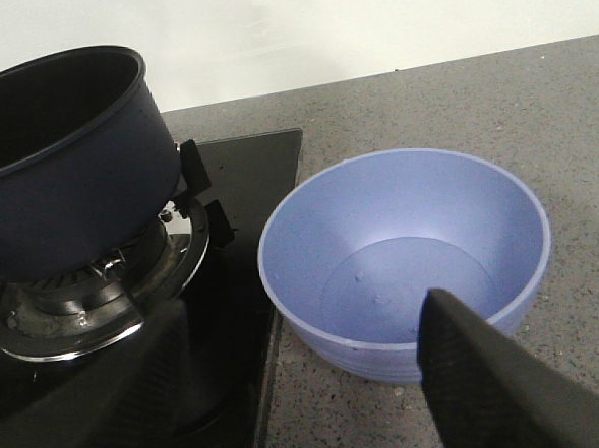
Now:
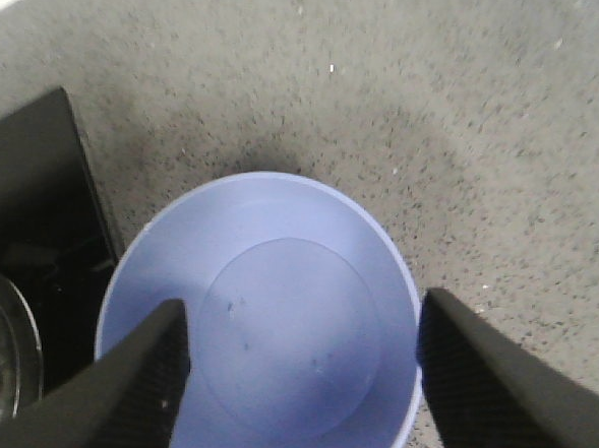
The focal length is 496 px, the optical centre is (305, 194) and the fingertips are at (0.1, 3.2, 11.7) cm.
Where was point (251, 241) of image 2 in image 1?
[404, 230]
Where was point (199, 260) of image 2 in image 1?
[360, 223]
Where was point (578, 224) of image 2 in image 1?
out of view
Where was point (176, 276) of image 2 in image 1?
[335, 225]
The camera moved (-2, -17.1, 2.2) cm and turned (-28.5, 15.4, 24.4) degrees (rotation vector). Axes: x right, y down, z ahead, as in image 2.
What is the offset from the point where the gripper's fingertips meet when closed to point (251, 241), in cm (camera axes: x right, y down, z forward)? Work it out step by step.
In image 1: (404, 230)
Lens distortion: small
With the camera's turn undone = (404, 230) rotated by (28.5, -15.4, -24.4) degrees = (224, -42)
Shift in y = -42 - 241 = -283 px
Pixels from centre = -42 - 194 = -236 px
Depth = (focal length · move down - pixels from centre · move ahead) / shift = (496 · (-17.1) - (-236) · 2.2) / (-283) = (-8481.6 - (-519.2)) / (-283) = -7962.4 / (-283) = 28.1 cm
Right of the camera = (x - centre x) · depth / focal length = (251 - 305) · 28.1 / 496 = -3.1 cm
Down from the camera = (y - centre y) · depth / focal length = (241 - 194) · 28.1 / 496 = 2.7 cm
From the fingertips = (right, down, depth) - fingertips = (-3.1, 2.7, 28.1) - (0.1, 3.2, 11.7) = (-3.2, -0.5, 16.4) cm
Between the fingers? no
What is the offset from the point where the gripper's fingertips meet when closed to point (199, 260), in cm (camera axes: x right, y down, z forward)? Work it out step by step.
In image 1: (360, 223)
Lens distortion: small
With the camera's turn undone = (360, 223) rotated by (28.5, -15.4, -24.4) degrees = (176, -32)
Shift in y = -32 - 260 = -292 px
Pixels from centre = -32 - 194 = -226 px
Depth = (focal length · move down - pixels from centre · move ahead) / shift = (496 · (-17.1) - (-226) · 2.2) / (-292) = (-8481.6 - (-497.2)) / (-292) = -7984.4 / (-292) = 27.3 cm
Right of the camera = (x - centre x) · depth / focal length = (199 - 305) · 27.3 / 496 = -5.8 cm
Down from the camera = (y - centre y) · depth / focal length = (260 - 194) · 27.3 / 496 = 3.6 cm
From the fingertips = (right, down, depth) - fingertips = (-5.8, 3.6, 27.3) - (0.1, 3.2, 11.7) = (-5.9, 0.4, 15.6) cm
Between the fingers? no
